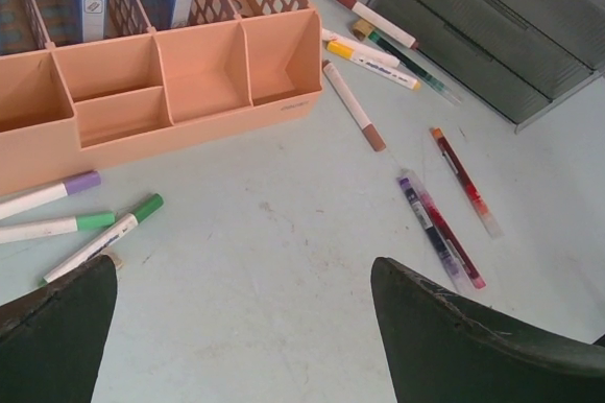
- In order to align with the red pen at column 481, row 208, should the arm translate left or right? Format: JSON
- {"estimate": "right"}
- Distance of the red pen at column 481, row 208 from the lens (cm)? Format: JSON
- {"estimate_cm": 50}
